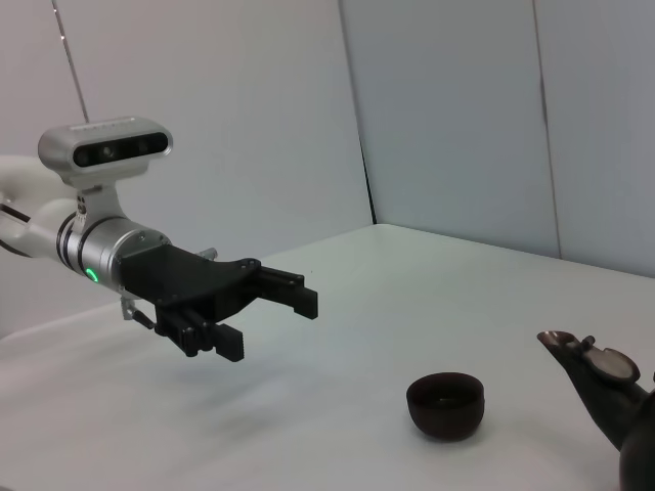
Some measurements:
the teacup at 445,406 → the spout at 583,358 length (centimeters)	13
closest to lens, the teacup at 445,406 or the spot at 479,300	teacup at 445,406
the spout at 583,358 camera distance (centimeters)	32
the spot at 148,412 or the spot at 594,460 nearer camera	spot at 594,460
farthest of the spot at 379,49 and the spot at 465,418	spot at 379,49
